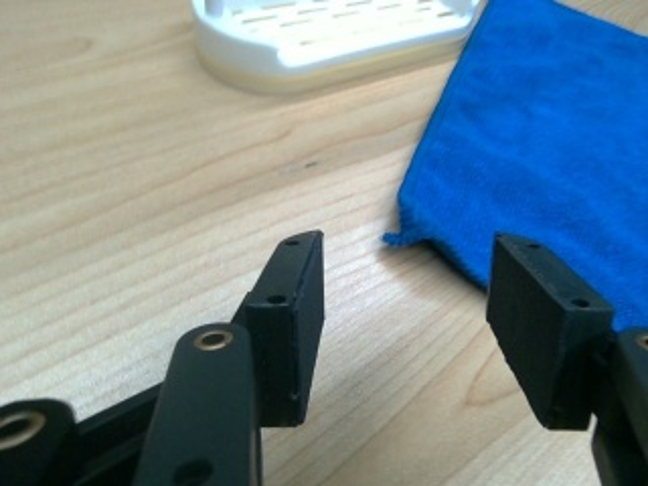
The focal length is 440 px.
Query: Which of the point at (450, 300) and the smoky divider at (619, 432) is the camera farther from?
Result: This image doesn't seem to have a smoky divider in it.
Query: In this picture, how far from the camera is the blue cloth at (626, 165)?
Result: 21.3 cm
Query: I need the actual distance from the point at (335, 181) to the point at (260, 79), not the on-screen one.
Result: 6.2 cm
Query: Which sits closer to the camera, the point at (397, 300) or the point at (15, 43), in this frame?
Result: The point at (397, 300)
